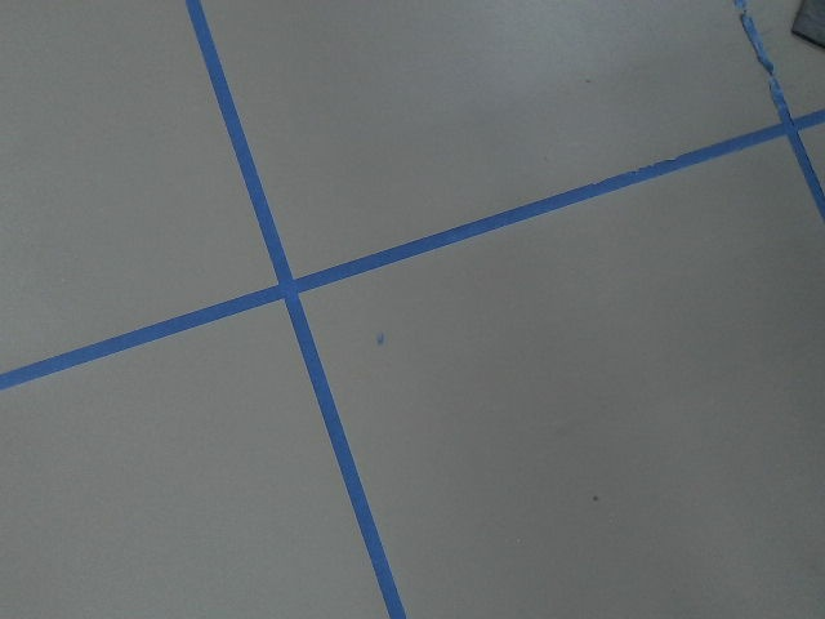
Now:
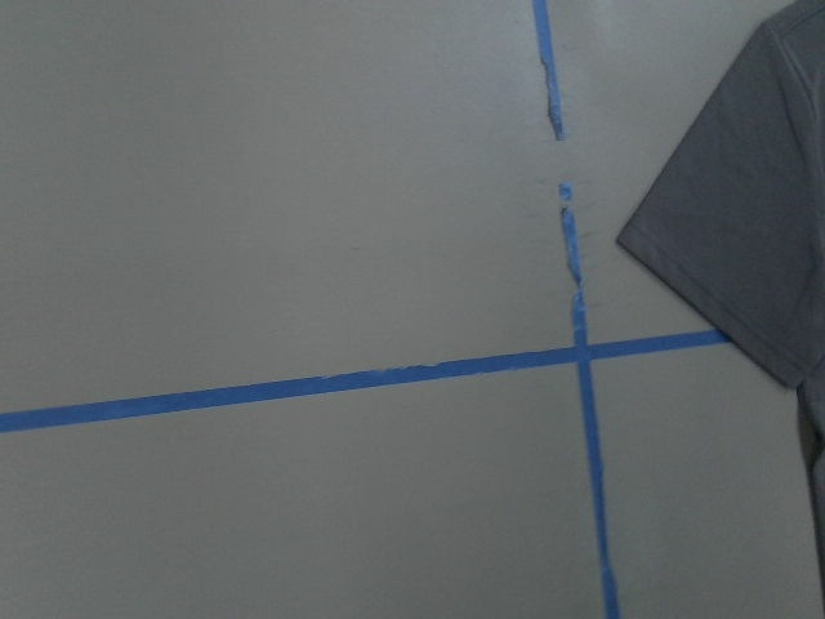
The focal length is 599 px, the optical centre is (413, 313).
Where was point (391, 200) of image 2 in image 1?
[605, 38]
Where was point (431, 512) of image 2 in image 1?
[704, 273]
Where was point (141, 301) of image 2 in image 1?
[445, 154]
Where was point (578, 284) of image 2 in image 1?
[770, 72]
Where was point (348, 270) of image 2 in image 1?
[588, 99]
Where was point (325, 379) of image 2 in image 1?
[595, 186]
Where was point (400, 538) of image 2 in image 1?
[685, 297]
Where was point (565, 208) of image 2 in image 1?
[743, 14]
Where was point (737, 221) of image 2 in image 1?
out of view
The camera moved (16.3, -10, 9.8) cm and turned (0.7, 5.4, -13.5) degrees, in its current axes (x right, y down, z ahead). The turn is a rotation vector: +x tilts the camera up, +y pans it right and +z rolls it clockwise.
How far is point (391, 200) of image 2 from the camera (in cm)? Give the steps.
Same point in image 1: (605, 38)
Lens distortion: small
Corrected for the turn = (605, 38) rotated by (-0.7, -5.4, 13.5) degrees = (599, 99)
Parallax in x = 599 − 391 = 208 px
Pixels from centre = 599 − 413 = 186 px
Depth = (focal length × move right − pixels from centre × move ahead) ÷ parallax = (599 × 16.3 − 186 × 9.8) ÷ 208 = (9763.7 − 1822.8) ÷ 208 = 7940.9 ÷ 208 = 38.2 cm
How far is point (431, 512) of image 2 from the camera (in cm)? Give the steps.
Same point in image 1: (704, 273)
Lens distortion: small
Corrected for the turn = (704, 273) rotated by (-0.7, -5.4, 13.5) degrees = (638, 342)
Parallax in x = 638 − 431 = 207 px
Pixels from centre = 638 − 413 = 225 px
Depth = (focal length × move right − pixels from centre × move ahead) ÷ parallax = (599 × 16.3 − 225 × 9.8) ÷ 207 = (9763.7 − 2205) ÷ 207 = 7558.7 ÷ 207 = 36.5 cm
